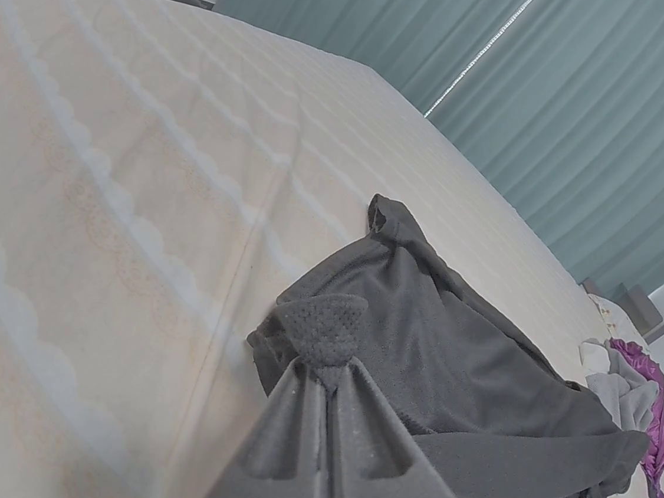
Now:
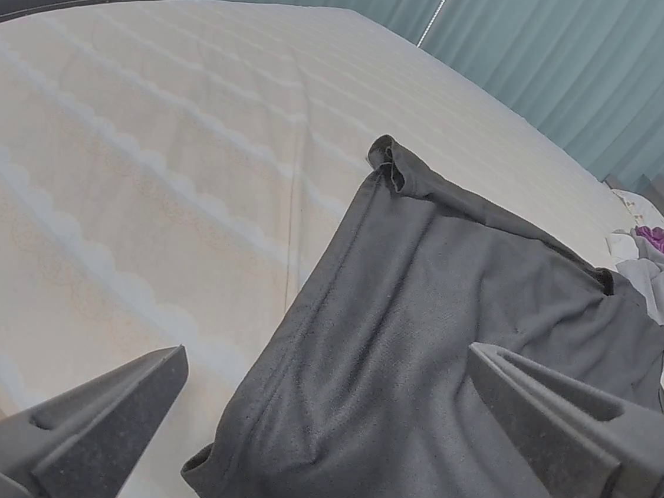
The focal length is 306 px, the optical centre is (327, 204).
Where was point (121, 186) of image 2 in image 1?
[50, 182]
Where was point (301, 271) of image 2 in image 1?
[229, 344]
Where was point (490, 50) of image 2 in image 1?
[494, 136]
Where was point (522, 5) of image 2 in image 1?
[534, 98]
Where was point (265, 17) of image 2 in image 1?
[282, 50]
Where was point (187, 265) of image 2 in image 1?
[88, 301]
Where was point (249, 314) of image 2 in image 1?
[146, 385]
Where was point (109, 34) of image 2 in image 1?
[114, 18]
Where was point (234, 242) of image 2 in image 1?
[157, 287]
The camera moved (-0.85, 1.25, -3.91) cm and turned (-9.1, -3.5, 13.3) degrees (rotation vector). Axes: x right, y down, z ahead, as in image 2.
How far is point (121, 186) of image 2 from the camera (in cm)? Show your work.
Same point in image 1: (50, 182)
Lens distortion: too large to triangulate
Depth ~ 17.9 cm
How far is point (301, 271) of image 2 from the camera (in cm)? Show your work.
Same point in image 1: (229, 344)
Lens distortion: too large to triangulate
Depth ~ 19.3 cm
